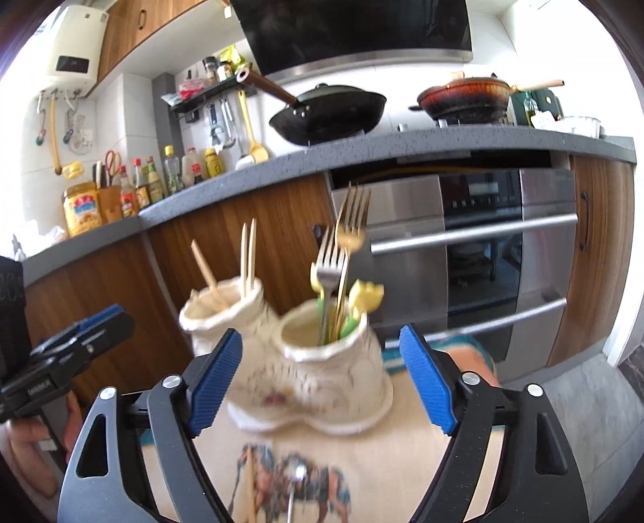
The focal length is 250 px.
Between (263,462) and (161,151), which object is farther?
(161,151)

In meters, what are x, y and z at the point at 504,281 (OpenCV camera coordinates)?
(0.401, 0.035, 0.441)

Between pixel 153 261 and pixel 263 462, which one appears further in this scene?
pixel 153 261

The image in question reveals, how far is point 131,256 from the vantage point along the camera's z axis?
46.4 cm

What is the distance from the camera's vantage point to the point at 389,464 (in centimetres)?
16.0

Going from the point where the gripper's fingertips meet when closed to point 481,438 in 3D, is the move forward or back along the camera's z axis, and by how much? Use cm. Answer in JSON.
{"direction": "back", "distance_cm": 8.9}

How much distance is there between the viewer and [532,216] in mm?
376

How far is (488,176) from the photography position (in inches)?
14.66

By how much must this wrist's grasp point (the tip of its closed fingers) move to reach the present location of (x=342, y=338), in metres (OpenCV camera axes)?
(0.016, 0.026, 0.078)

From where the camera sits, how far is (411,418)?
201 millimetres

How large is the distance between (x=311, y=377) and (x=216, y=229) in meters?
0.407

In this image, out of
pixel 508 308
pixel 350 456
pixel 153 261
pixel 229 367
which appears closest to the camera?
pixel 229 367

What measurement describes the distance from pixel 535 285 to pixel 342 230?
1.744 feet

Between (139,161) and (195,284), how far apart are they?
567mm

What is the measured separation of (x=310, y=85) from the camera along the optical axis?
0.822 meters

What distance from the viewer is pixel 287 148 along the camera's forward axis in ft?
3.044

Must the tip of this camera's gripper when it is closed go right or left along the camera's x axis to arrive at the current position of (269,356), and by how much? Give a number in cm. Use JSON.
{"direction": "left", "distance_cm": 4.4}

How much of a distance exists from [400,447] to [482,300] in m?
0.417

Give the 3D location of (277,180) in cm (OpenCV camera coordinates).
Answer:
(-7.7, -14.6, 40.6)

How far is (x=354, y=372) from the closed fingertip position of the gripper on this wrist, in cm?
6.9

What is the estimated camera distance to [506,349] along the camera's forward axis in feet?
1.621

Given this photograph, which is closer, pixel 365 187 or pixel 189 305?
pixel 189 305

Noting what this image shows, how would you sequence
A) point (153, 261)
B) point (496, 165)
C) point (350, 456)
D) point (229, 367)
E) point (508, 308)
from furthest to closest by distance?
point (153, 261), point (508, 308), point (496, 165), point (350, 456), point (229, 367)

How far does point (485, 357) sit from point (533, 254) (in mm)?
325

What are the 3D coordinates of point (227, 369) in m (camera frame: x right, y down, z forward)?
(-0.038, 0.042, 0.089)

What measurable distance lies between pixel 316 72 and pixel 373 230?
2.607 feet

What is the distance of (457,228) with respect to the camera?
41.7 cm
